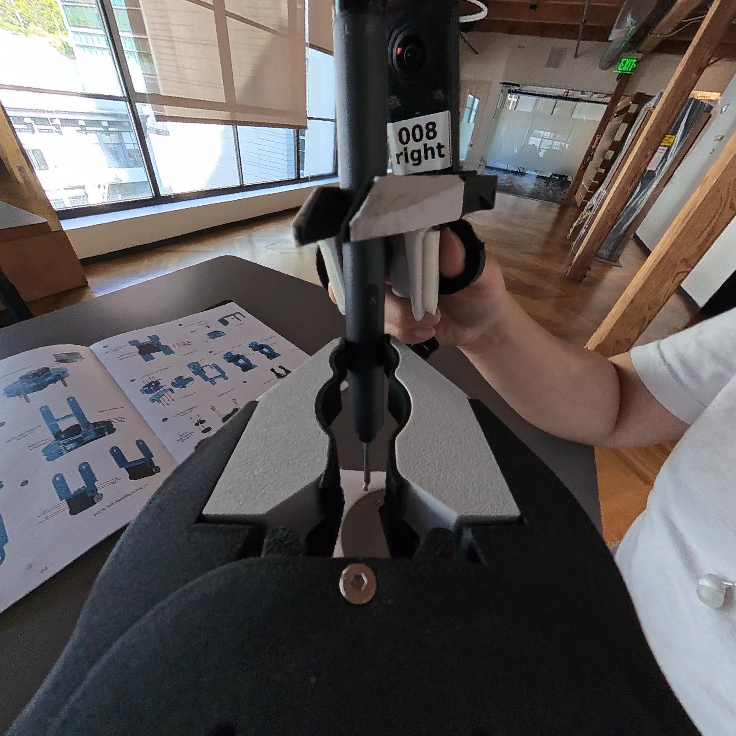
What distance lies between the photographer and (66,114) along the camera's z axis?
2.475m

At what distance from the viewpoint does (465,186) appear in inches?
4.79

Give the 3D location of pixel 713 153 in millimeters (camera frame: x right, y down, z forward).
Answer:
(4370, -2714, 3901)

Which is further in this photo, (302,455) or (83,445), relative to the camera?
(83,445)

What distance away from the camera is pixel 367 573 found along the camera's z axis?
0.171ft

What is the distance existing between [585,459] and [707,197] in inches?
83.35

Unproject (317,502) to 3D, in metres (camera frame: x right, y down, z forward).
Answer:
(-0.012, 0.031, 0.071)

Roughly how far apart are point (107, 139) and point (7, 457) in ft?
12.593

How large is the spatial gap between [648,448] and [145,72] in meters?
4.913

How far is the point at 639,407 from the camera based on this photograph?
0.296 m

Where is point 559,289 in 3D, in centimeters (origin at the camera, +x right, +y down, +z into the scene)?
(226.0, -92.8, 363.8)

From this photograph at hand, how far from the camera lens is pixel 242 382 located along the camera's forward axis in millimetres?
397

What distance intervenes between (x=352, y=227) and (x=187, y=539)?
8.3 centimetres

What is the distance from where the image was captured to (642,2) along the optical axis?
4.065 m

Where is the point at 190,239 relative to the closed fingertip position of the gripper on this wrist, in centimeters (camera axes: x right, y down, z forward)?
(-196.2, -141.4, 326.6)

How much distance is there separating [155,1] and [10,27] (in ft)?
3.864

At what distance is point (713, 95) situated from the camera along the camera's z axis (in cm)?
367.0

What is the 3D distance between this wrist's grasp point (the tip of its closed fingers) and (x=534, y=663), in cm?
12.6

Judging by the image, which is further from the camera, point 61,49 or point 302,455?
point 61,49

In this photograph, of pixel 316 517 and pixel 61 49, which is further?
pixel 61 49

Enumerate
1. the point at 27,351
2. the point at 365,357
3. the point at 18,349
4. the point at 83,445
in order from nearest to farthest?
the point at 365,357 < the point at 83,445 < the point at 27,351 < the point at 18,349

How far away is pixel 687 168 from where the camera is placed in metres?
4.229

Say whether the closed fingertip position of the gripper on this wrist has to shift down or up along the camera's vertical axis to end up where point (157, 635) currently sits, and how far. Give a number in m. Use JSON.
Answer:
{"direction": "down", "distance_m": 0.053}

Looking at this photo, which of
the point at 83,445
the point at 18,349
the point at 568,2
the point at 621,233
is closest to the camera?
the point at 83,445

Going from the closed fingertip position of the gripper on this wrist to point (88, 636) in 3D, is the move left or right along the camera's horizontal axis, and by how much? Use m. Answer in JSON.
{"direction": "left", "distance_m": 0.043}

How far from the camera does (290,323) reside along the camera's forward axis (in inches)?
20.24

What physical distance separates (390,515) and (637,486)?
200.0 cm
